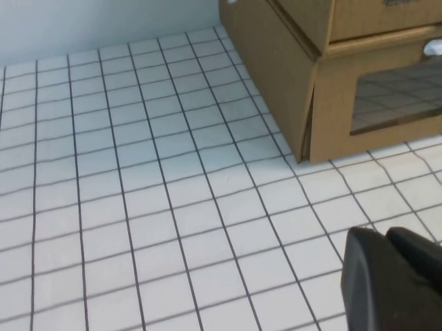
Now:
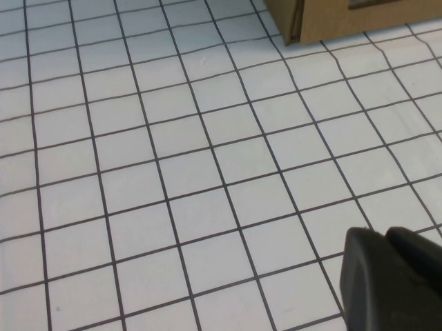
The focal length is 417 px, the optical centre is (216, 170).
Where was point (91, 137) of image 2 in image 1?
[131, 251]
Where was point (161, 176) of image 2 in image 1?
[192, 287]
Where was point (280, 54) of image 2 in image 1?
[293, 171]
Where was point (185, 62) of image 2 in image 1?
[211, 180]
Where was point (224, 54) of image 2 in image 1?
[244, 172]
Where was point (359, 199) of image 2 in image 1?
hidden
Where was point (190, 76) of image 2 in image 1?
[215, 192]
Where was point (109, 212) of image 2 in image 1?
[146, 321]
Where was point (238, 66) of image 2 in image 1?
[257, 183]
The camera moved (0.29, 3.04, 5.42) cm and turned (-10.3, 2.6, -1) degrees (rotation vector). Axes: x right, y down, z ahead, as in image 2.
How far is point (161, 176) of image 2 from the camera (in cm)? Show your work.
Same point in image 1: (192, 287)
Lens distortion: small
With the camera's turn undone = (192, 287) rotated by (10.3, -2.6, 1) degrees = (173, 209)
Shift in y = 209 − 176 = 33 px
Pixels from centre = 209 − 170 = 39 px
Depth = (focal length × move down − pixels from centre × move ahead) ÷ shift = (417 × 3.04 − 39 × 5.42) ÷ 33 = (1267.68 − 211.38) ÷ 33 = 1056.3 ÷ 33 = 32.0 cm
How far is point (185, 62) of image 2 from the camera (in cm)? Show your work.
Same point in image 1: (211, 180)
Lens distortion: small
With the camera's turn undone = (211, 180) rotated by (10.3, -2.6, 1) degrees = (192, 104)
Shift in y = 104 − 62 = 42 px
Pixels from centre = 104 − 170 = -66 px
Depth = (focal length × move down − pixels from centre × move ahead) ÷ shift = (417 × 3.04 − (-66) × 5.42) ÷ 42 = (1267.68 − (-357.72)) ÷ 42 = 1625.4 ÷ 42 = 38.7 cm
